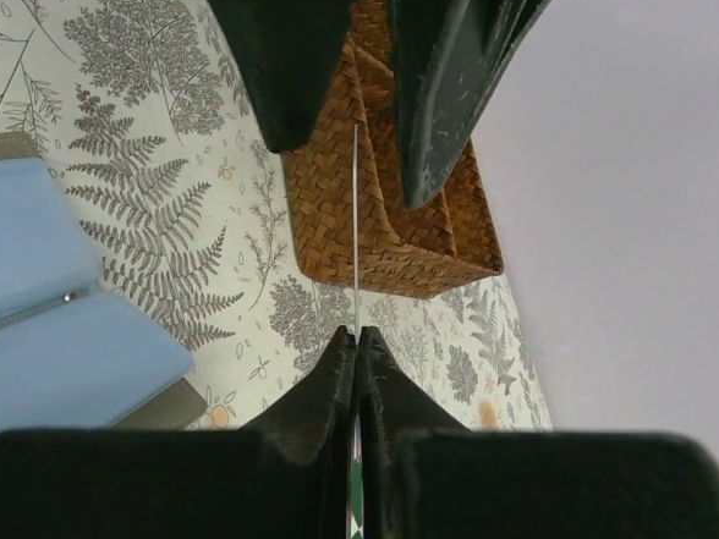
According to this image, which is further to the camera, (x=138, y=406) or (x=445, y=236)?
(x=445, y=236)

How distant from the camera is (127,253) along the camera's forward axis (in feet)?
0.89

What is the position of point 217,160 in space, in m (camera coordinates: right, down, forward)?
(-0.093, -0.071, 0.345)

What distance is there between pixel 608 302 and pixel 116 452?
2.243 feet

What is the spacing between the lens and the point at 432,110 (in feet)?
0.34

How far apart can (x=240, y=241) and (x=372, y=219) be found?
0.09 metres

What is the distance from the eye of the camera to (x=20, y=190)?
227 millimetres

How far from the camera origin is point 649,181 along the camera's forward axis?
1.998 ft

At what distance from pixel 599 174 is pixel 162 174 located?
0.53 m

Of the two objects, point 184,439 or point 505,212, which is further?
point 505,212

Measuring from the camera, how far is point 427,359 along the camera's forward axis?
1.565 ft

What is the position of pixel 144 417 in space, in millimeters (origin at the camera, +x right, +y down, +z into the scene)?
(-86, 59, 211)

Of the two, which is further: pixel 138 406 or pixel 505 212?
pixel 505 212

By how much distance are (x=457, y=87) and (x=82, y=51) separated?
263 millimetres

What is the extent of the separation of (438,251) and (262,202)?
5.57 inches

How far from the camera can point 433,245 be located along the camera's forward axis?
418 millimetres

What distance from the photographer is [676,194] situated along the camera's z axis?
23.31 inches

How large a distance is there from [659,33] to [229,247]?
565 millimetres

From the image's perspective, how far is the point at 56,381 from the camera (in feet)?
0.63

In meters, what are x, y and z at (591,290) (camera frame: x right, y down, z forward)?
(0.286, 0.026, 0.650)

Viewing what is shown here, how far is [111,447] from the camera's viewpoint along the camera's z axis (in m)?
0.03

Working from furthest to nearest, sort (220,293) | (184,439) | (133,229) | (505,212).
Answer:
(505,212)
(220,293)
(133,229)
(184,439)

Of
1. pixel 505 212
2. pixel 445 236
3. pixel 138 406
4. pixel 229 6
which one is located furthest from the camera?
pixel 505 212
